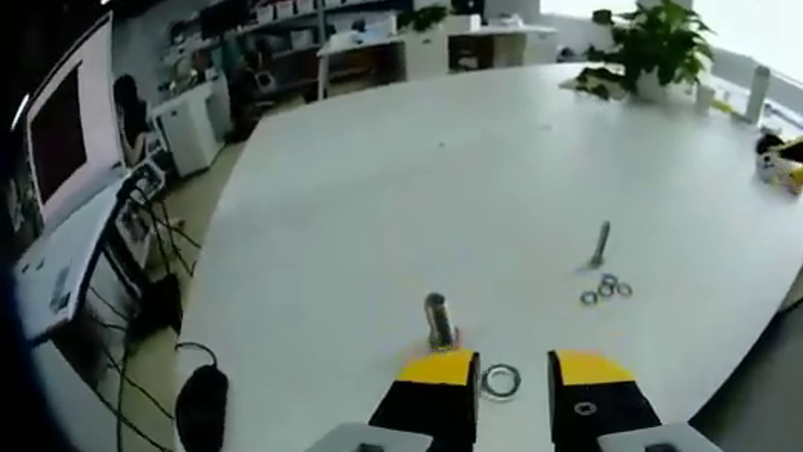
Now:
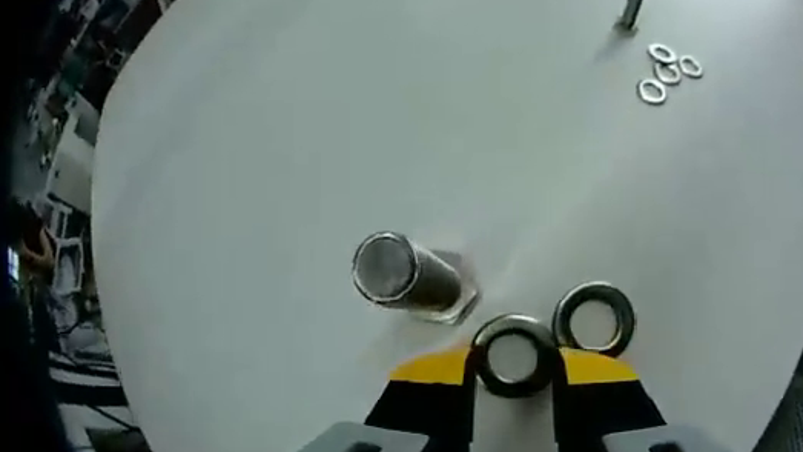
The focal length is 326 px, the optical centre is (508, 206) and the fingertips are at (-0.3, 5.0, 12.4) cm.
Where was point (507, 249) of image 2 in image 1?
[479, 337]
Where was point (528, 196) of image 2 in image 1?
[499, 321]
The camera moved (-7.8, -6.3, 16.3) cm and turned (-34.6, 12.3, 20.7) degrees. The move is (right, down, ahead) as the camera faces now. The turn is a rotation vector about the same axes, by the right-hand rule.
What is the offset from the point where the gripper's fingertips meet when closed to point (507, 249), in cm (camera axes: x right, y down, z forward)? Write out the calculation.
Same point in image 1: (479, 337)
Lens distortion: too large to triangulate
Estimated depth ≈ 14.0 cm
Right of the camera = (x − centre x) × depth ÷ focal length = (507 − 508) × 14.0 ÷ 326 = 0.0 cm
Down from the camera = (y − centre y) × depth ÷ focal length = (249 − 206) × 14.0 ÷ 326 = 1.8 cm
From the fingertips = (right, down, depth) − fingertips = (0.0, 1.8, 14.0) − (-0.3, 5.0, 12.4) = (0.3, -3.2, 1.6) cm
Between the fingers? no
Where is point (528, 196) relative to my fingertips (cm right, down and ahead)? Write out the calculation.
Same point in image 1: (499, 321)
Lens distortion: small
With the camera's turn undone = (499, 321) rotated by (34.6, -12.3, -20.7) degrees = (433, 130)
Shift in x = 433 − 528 = -95 px
Pixels from centre = 433 − 508 = -75 px
Depth = (focal length × move right − pixels from centre × move ahead) ÷ shift = (326 × (-7.8) − (-75) × 16.3) ÷ (-95) = (-2542.8 − (-1222.5)) ÷ (-95) = -1320.3 ÷ (-95) = 13.9 cm
Right of the camera = (x − centre x) × depth ÷ focal length = (528 − 508) × 13.9 ÷ 326 = 0.9 cm
Down from the camera = (y − centre y) × depth ÷ focal length = (196 − 206) × 13.9 ÷ 326 = -0.4 cm
From the fingertips = (right, down, depth) − fingertips = (0.9, -0.4, 13.9) − (-0.3, 5.0, 12.4) = (1.2, -5.4, 1.5) cm
Between the fingers? no
